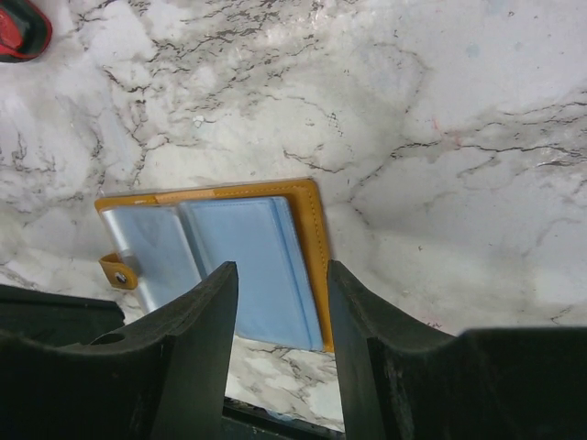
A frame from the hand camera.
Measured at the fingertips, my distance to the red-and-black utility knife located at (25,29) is 7.2 in.
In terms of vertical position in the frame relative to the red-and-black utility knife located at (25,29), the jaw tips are further down.
